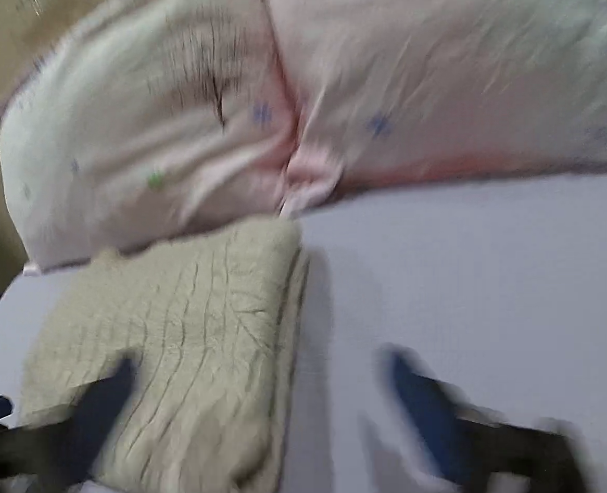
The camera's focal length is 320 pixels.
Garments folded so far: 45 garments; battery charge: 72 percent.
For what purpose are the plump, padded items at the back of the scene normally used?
Resting one's head.
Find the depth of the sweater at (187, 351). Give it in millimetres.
162 mm
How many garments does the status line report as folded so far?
The status line reports that 45 garments have been folded so far.
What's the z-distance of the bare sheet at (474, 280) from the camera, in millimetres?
200 mm
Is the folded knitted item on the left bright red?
No, it is cream or beige.
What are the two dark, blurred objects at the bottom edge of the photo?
The gripper's fingers.
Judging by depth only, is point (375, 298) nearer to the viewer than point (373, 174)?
Yes
